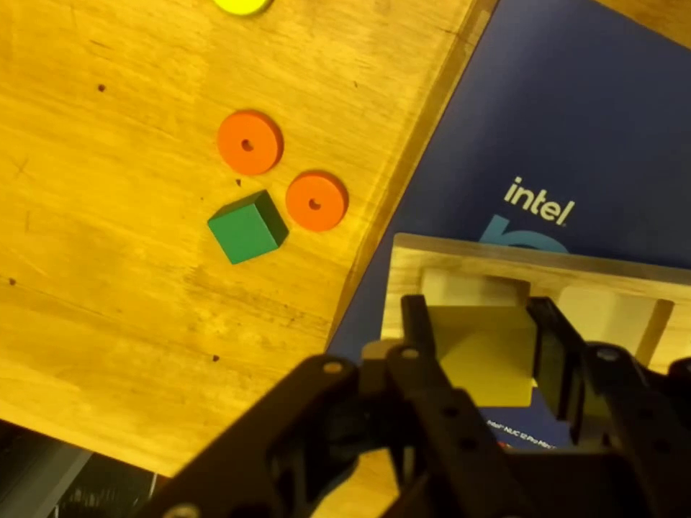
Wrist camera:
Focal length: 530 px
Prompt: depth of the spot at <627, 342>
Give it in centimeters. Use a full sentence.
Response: From where the picture was taken, the spot at <627, 342> is about 19.9 centimetres away.

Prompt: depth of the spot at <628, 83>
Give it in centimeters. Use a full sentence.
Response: From where the picture was taken, the spot at <628, 83> is about 15.9 centimetres away.

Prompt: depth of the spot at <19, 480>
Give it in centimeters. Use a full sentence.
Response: From where the picture was taken, the spot at <19, 480> is about 73.4 centimetres away.

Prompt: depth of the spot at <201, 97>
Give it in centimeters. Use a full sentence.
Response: From where the picture was taken, the spot at <201, 97> is about 30.9 centimetres away.

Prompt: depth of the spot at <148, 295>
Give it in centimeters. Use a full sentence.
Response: From where the picture was taken, the spot at <148, 295> is about 38.2 centimetres away.

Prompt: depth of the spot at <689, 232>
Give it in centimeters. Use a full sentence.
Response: From where the picture was taken, the spot at <689, 232> is about 17.7 centimetres away.

